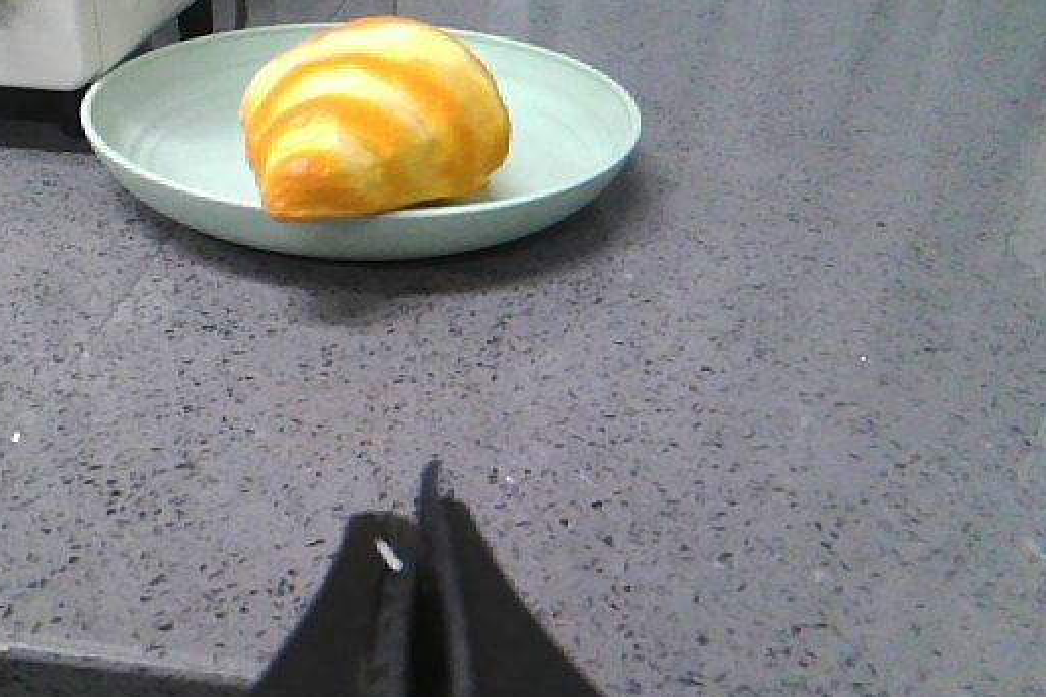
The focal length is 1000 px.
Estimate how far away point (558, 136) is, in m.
0.388
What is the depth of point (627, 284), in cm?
30.4
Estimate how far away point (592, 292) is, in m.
0.298
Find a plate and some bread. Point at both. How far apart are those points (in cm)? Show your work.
Plate: pixel (159, 118), depth ~ 37.7 cm
Bread: pixel (380, 114), depth ~ 26.8 cm
Gap across the image ~ 8.7 cm
Depth gap = 37.7 - 26.8 = 10.9 cm
Straight-line distance = sqrt(gap across the image**2 + depth gap**2) = sqrt(8.7**2 + 10.9**2) = 13.9 cm
